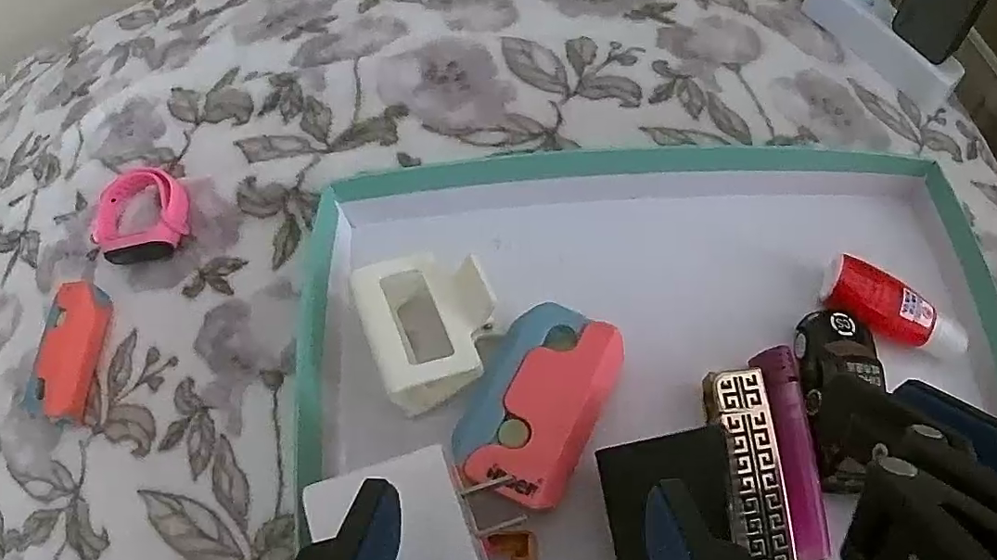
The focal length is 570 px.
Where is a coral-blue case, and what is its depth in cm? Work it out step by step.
Pixel: (541, 406)
Endpoints: (494, 491), (579, 312)
Size in the image = √((579 - 494)² + (491 - 312)²) = 198 px
True size ≈ 7.0 cm
Depth = focal length · true size / size in the image = 570 · 7.0 / 198 = 20.2 cm
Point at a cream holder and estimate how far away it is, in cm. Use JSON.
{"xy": [420, 331], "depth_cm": 19.7}
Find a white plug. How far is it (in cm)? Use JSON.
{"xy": [428, 534], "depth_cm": 14.2}
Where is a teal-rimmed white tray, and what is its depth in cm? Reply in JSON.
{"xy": [317, 303], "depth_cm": 20.9}
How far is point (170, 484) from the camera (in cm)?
20.7
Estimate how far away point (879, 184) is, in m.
0.24
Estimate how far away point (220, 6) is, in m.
0.34
